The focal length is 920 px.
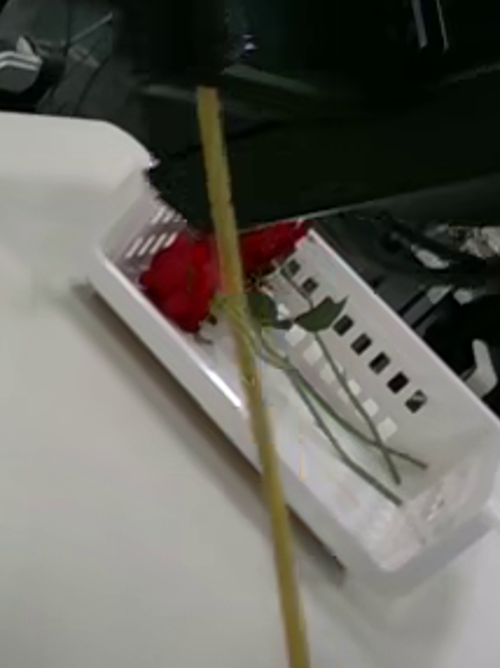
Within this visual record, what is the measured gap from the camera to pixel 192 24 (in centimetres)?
14.3

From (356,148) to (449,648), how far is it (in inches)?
24.84

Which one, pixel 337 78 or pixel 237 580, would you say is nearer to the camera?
pixel 337 78

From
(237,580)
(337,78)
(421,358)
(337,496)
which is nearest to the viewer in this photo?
(337,78)

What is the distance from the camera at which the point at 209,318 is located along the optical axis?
800 mm

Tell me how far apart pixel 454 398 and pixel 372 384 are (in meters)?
0.077

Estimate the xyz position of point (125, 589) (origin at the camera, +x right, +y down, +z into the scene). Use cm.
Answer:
(-6.9, 14.0, 50.2)

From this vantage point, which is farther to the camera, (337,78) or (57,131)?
(57,131)

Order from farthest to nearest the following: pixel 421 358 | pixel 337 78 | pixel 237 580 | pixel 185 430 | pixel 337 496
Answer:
pixel 421 358, pixel 337 496, pixel 185 430, pixel 237 580, pixel 337 78

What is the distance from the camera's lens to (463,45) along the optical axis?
0.585 ft

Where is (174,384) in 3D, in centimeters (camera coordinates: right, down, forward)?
(-6.0, 3.9, 72.0)

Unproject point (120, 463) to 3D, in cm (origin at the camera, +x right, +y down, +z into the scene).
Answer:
(-8.4, 8.3, 58.9)

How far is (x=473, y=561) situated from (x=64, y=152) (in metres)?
0.565

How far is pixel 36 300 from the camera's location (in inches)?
26.09

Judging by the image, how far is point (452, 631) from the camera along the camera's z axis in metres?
0.765

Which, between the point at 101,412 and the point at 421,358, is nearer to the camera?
the point at 101,412

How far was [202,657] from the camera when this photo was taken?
0.511 meters

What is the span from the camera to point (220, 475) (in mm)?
674

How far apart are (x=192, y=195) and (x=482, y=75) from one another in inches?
2.77

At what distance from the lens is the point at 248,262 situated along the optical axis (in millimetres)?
821

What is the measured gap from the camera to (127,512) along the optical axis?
0.556 m

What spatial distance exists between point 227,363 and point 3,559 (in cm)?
37.2
